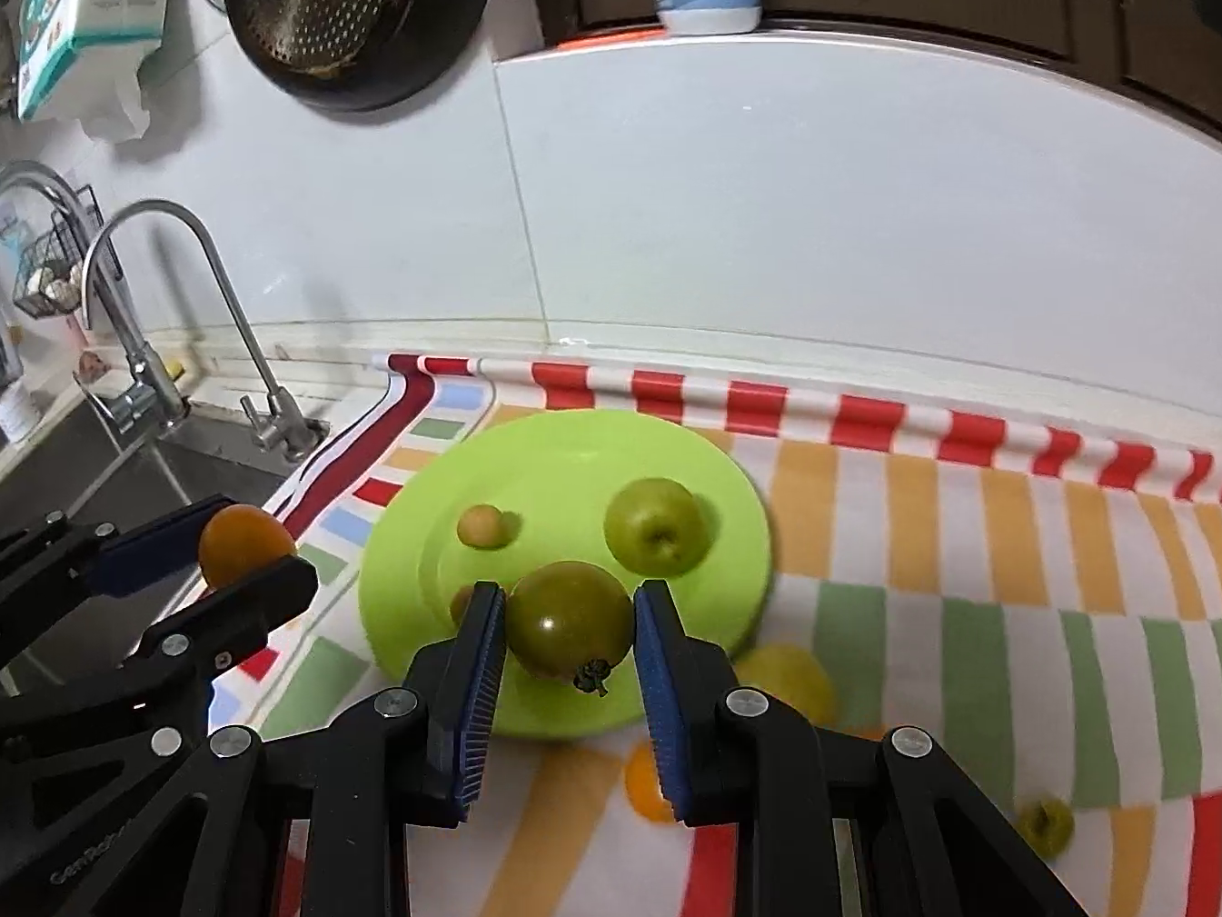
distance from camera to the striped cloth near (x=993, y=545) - 25.0 cm
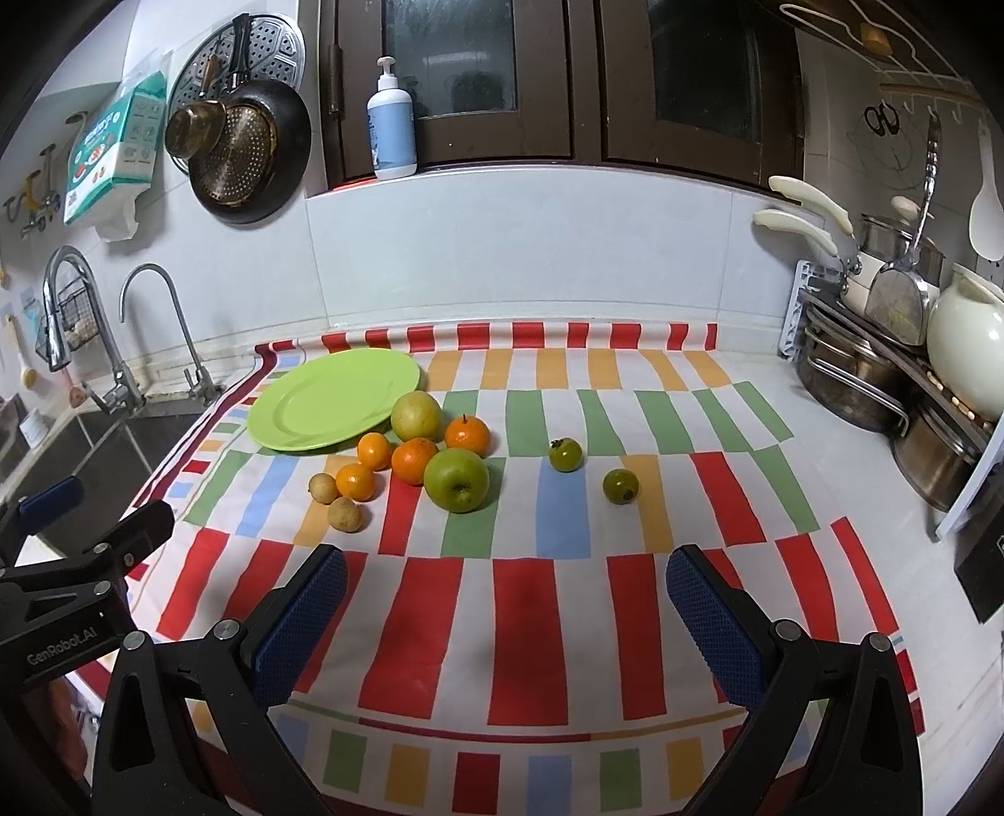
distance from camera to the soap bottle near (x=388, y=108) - 34.5 cm
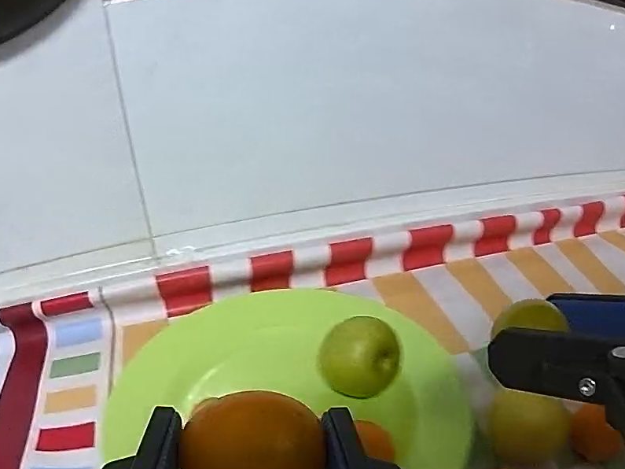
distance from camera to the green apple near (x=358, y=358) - 27.1 cm
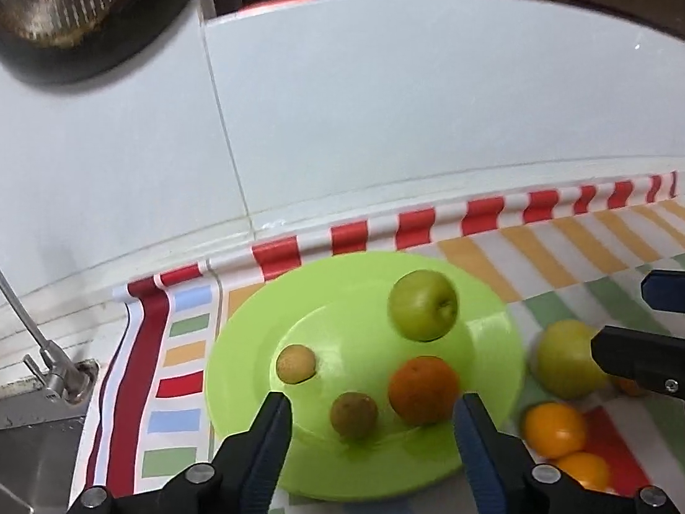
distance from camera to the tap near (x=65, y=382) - 27.2 cm
